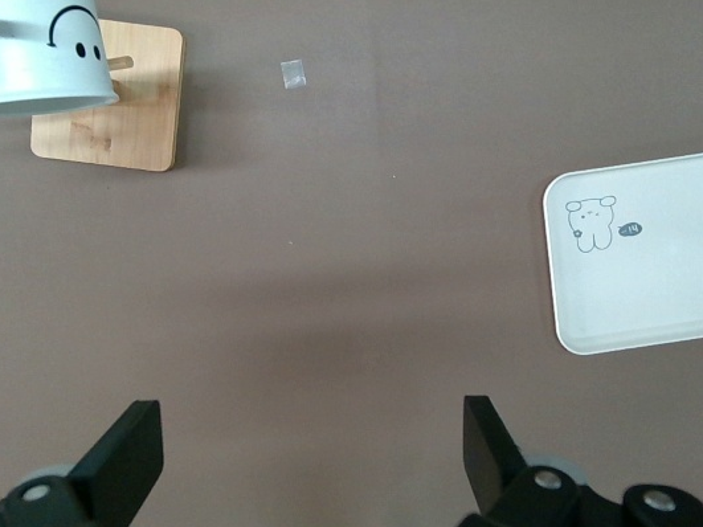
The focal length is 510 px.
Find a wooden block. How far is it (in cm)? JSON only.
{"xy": [130, 134], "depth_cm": 57.2}
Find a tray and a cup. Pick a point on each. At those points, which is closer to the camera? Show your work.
Tray: pixel (657, 244), depth ≈ 59.6 cm
Cup: pixel (24, 50), depth ≈ 29.8 cm
Depths: 29.8 < 59.6
Closer to the camera: cup
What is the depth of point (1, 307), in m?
0.601
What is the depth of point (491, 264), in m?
0.599
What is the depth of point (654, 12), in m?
0.573
